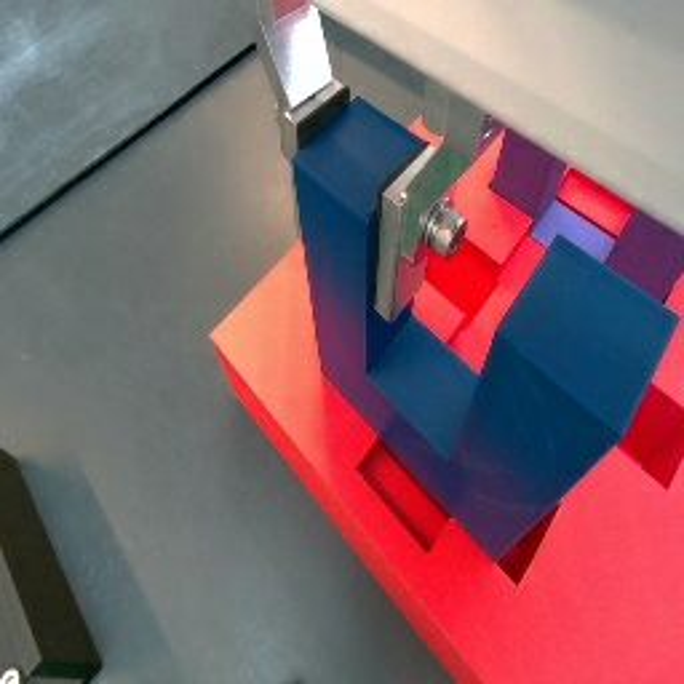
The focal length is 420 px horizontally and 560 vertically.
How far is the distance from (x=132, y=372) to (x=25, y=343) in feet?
0.286

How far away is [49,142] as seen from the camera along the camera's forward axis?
34.7 cm

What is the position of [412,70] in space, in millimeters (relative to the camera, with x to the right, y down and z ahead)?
(75, -194, 394)

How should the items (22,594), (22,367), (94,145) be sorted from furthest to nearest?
1. (94,145)
2. (22,367)
3. (22,594)

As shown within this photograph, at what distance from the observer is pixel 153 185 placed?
0.351 metres

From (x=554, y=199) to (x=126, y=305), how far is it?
295 mm

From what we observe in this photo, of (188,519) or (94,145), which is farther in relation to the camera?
(94,145)

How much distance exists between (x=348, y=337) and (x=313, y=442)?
0.167 feet

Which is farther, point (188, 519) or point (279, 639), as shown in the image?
point (188, 519)

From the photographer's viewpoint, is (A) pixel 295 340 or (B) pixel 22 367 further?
(B) pixel 22 367

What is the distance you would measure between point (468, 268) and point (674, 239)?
9.8cm

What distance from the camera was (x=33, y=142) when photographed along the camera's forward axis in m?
0.342

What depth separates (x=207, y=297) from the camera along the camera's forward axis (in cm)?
30.0

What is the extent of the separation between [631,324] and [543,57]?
5.8 centimetres

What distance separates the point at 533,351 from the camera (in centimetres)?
9.6

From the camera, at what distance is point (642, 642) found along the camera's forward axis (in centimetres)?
15.4

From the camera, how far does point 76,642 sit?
0.200 m

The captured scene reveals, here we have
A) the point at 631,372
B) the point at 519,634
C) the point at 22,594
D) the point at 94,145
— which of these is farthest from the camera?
the point at 94,145

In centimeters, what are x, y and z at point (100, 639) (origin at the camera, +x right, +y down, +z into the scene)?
(-12.2, 11.6, 21.5)

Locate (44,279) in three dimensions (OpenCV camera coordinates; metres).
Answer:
(-0.223, -0.036, 0.317)

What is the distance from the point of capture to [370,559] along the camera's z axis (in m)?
0.201

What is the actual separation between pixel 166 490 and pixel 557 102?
24.3 cm

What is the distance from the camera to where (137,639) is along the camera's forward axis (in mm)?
214
